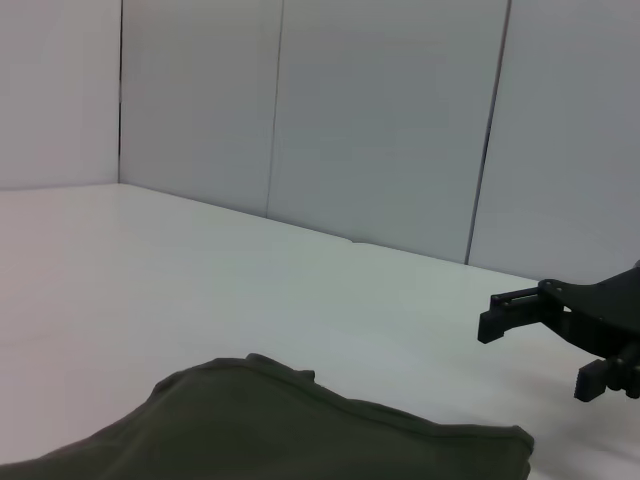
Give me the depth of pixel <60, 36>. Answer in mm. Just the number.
1109
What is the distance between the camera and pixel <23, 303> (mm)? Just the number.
595
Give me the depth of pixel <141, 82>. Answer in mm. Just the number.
1210
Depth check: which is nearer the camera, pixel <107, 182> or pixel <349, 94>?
pixel <349, 94>
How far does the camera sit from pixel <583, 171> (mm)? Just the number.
809
